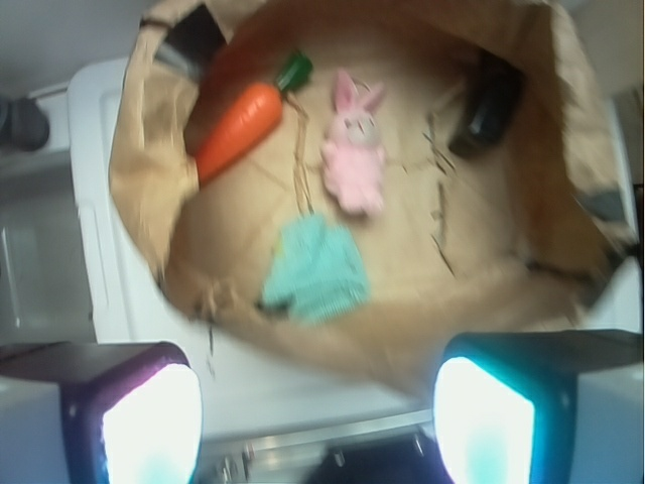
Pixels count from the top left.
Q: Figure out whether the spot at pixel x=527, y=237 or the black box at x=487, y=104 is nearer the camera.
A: The black box at x=487, y=104, I think.
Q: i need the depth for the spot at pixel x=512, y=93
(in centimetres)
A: Roughly 20.8 centimetres from the viewpoint.
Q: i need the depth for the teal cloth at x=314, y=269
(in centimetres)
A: 23.5 centimetres from the camera.
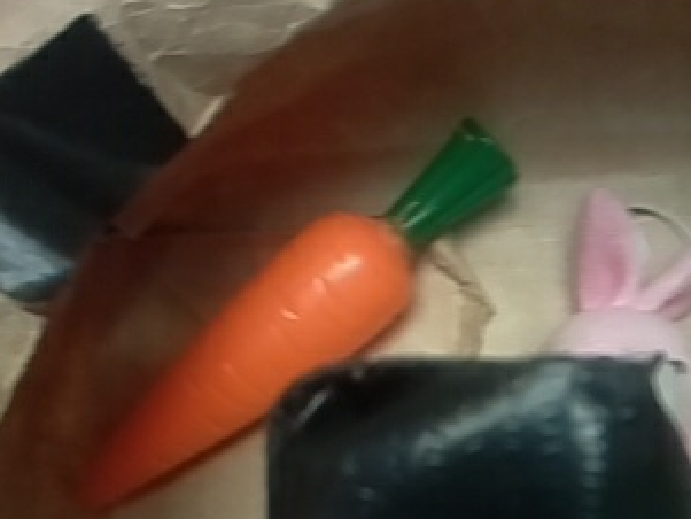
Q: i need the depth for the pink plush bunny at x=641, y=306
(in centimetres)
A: Roughly 16.8 centimetres from the viewpoint.
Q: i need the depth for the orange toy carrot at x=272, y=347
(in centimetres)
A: 17.3 centimetres from the camera.
